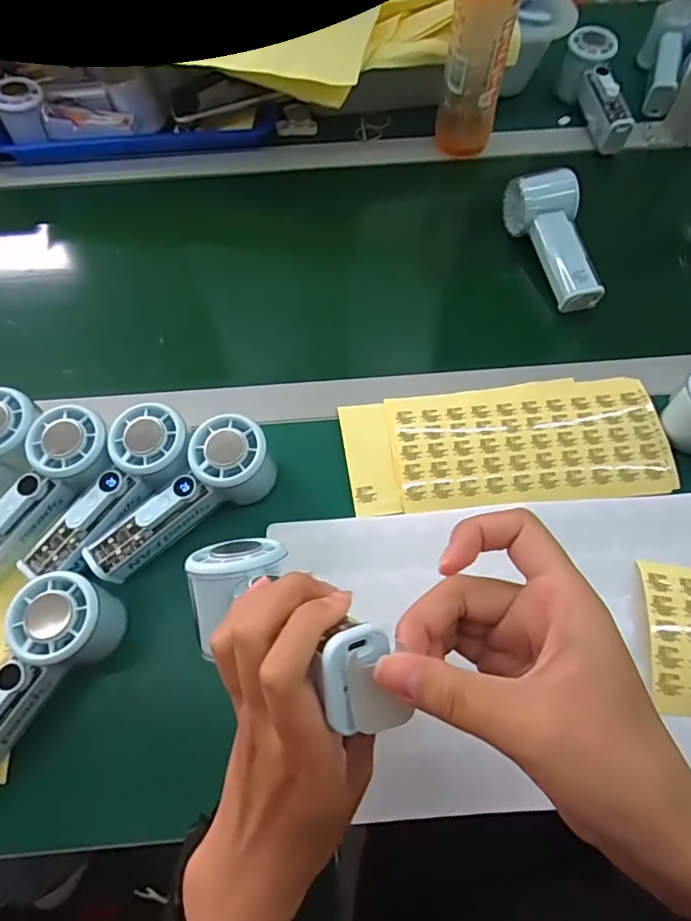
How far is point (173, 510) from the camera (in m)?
0.36
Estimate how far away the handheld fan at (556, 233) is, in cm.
50.2
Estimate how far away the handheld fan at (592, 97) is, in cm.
59.6
